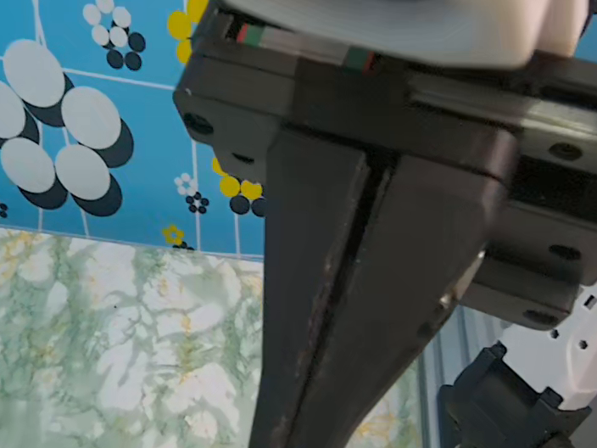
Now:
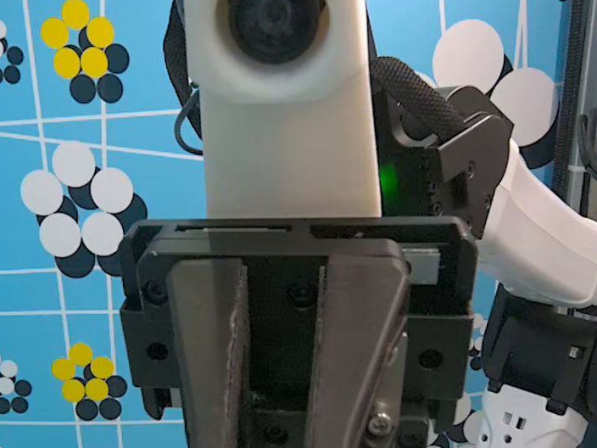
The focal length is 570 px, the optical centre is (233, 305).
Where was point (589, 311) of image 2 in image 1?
moved
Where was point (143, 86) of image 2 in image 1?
hidden
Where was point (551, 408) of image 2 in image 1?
moved
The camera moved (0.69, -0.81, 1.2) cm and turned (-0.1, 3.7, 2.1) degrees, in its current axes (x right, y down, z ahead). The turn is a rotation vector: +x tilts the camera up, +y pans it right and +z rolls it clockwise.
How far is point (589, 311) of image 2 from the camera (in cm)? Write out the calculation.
Same point in image 1: it moved, so can't triangulate
Depth by eye ≈ 38.8 cm
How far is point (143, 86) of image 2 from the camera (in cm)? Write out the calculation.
Same point in image 1: hidden, so can't triangulate
Depth by eye ≈ 60.9 cm
